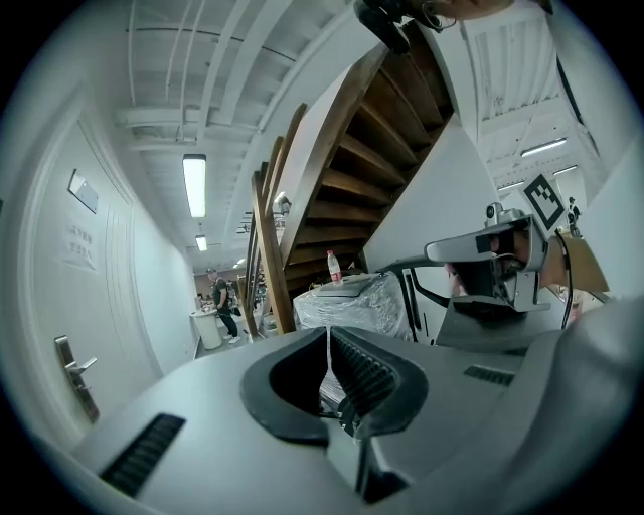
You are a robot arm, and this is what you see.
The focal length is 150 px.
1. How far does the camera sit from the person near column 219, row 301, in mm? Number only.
2733
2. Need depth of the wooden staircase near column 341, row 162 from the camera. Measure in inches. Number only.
39.7
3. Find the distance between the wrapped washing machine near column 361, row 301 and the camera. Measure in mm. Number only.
710
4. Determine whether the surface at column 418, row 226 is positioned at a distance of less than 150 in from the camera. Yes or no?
yes
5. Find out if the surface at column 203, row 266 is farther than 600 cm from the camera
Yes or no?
no
